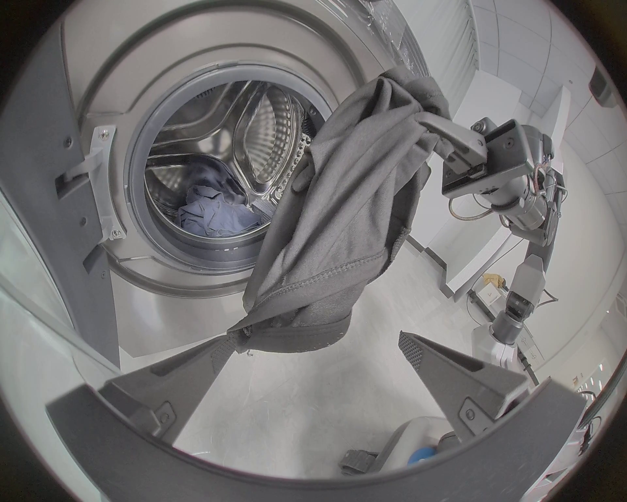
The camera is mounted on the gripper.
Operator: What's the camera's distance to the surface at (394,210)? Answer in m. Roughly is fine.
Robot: approx. 0.15 m
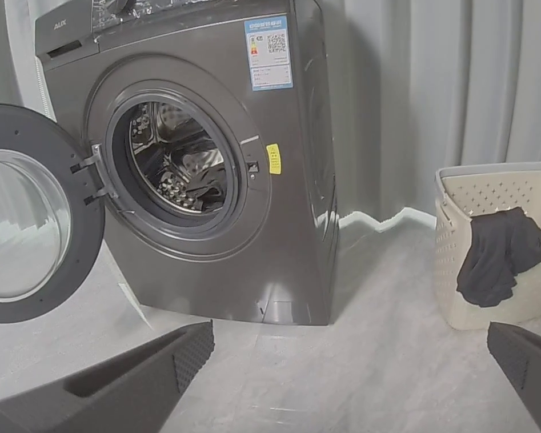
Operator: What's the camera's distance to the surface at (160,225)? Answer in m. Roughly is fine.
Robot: approx. 0.70 m
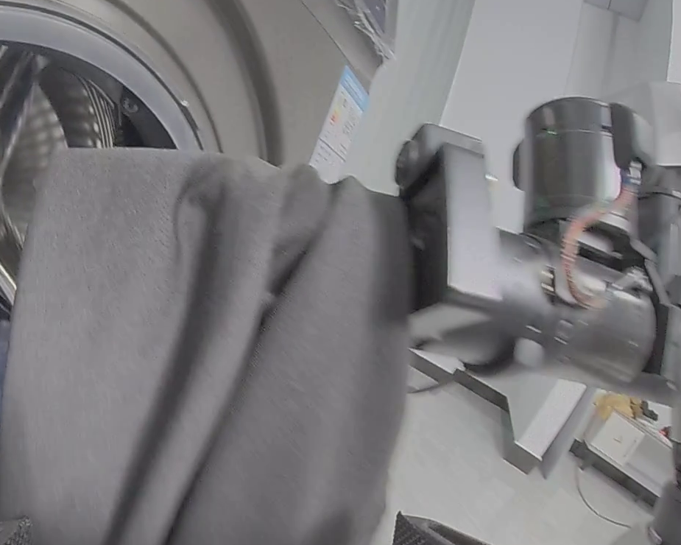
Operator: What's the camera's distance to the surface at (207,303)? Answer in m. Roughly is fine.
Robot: approx. 0.10 m
